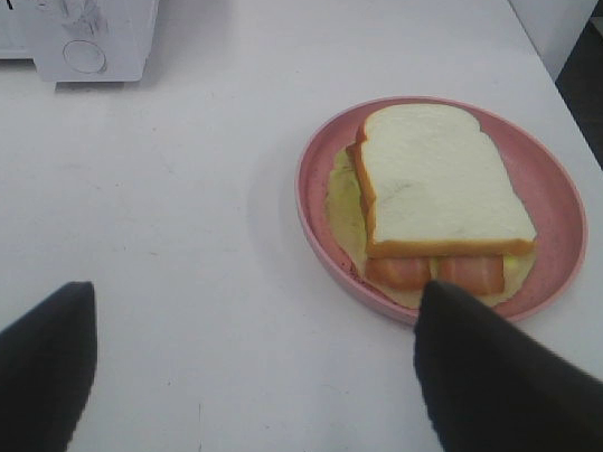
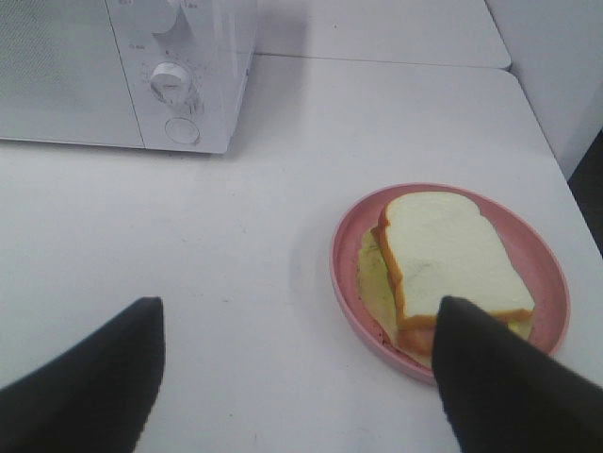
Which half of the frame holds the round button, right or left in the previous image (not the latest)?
left
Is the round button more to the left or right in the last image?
left
